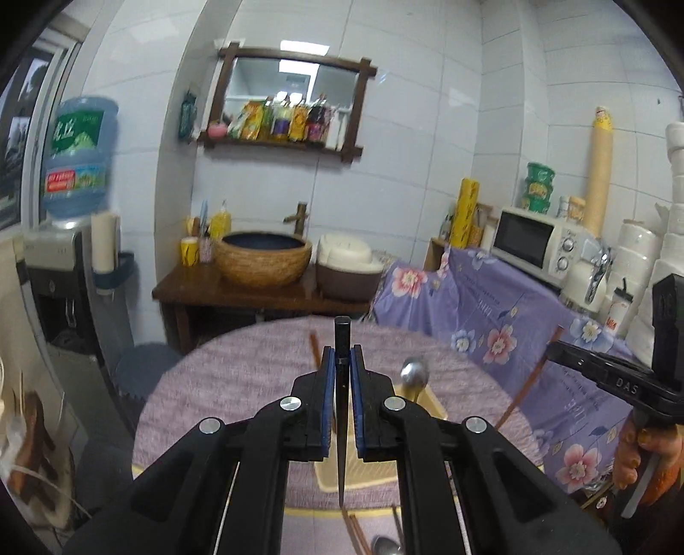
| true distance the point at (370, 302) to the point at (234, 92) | 1159 millimetres |
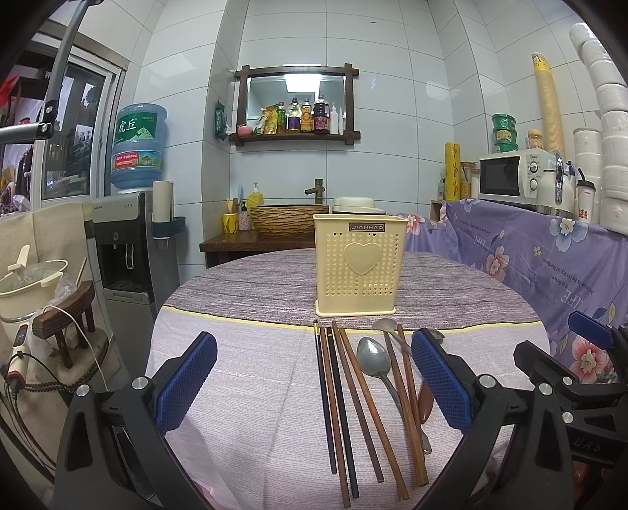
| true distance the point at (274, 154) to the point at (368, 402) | 1397 millimetres |
